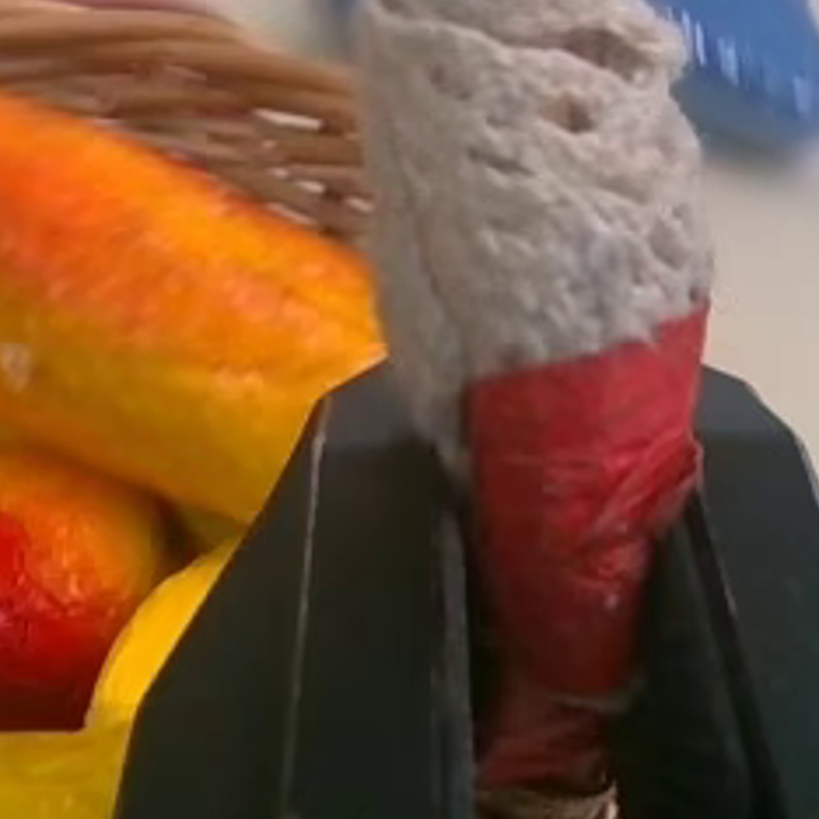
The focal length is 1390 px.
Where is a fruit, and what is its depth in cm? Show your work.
Location: (124, 313)
Edge pixels: (16, 431), (147, 149)
Span in the image = sqrt((147 - 16)**2 + (431 - 149)**2) = 311 px
Actual span ~ 4.4 cm
Distance from the camera = focal length * actual span / span in the image = 1390 * 4.4 / 311 = 19.7 cm
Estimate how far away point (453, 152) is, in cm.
6.5
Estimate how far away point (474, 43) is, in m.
0.064
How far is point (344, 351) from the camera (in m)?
0.181
